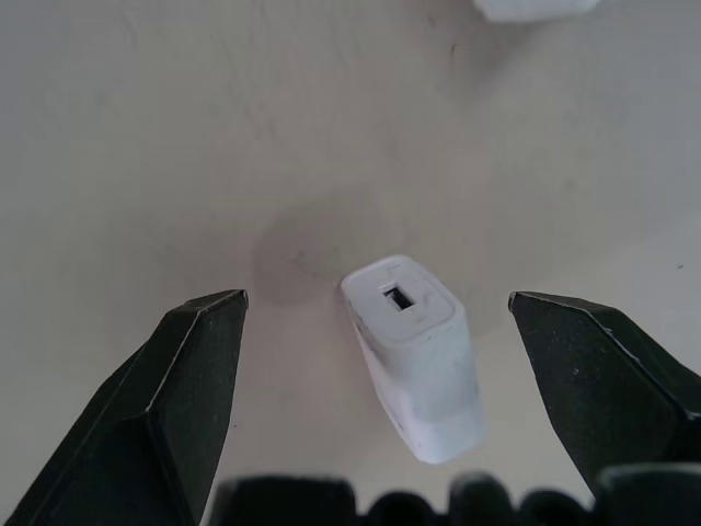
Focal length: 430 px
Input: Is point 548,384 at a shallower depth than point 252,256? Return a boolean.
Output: True
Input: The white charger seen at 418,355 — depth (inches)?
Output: 3.8 inches.
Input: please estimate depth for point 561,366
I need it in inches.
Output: 3.3 inches.
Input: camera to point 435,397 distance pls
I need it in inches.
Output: 4.3 inches.
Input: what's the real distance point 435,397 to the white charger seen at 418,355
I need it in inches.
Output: 0.8 inches.
